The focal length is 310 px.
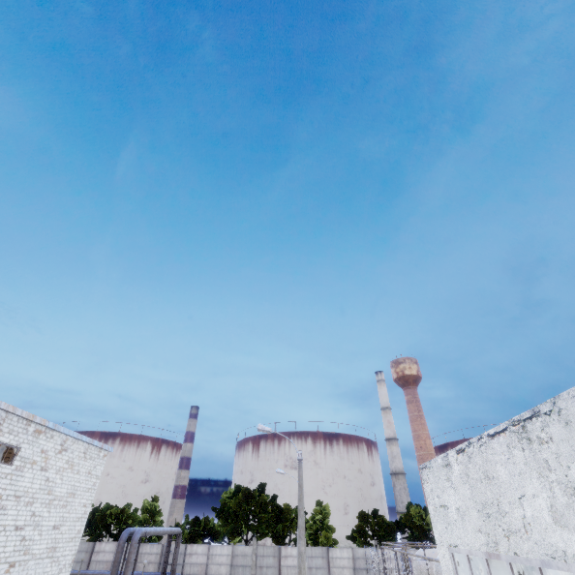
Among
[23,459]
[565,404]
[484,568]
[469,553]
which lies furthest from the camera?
[23,459]

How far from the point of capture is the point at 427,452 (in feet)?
236

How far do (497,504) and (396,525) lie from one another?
44.8 meters

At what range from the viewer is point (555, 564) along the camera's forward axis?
6817 mm

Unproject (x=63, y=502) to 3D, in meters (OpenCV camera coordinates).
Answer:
(-17.06, 16.42, 23.10)

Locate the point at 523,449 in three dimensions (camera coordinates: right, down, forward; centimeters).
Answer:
(576, 399, 768)

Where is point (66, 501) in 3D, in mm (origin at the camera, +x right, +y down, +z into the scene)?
(-17039, 16538, 23379)

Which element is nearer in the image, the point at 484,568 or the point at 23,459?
the point at 484,568

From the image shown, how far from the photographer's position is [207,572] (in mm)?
36315

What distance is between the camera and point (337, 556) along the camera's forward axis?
36951mm

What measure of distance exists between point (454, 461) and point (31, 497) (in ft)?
85.5

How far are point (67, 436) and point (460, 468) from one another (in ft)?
88.4

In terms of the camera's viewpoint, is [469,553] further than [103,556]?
No

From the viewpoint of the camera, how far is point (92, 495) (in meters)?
26.4

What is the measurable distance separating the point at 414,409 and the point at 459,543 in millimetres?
75331

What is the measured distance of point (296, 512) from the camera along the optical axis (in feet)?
150

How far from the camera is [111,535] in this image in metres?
41.6

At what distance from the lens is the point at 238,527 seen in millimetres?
39894

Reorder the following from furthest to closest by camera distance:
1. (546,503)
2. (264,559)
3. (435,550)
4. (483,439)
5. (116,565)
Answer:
(264,559)
(435,550)
(116,565)
(483,439)
(546,503)

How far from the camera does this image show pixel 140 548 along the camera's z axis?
124ft

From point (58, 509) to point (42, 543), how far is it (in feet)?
6.50

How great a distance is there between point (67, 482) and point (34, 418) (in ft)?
23.1

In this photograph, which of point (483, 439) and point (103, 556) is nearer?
point (483, 439)
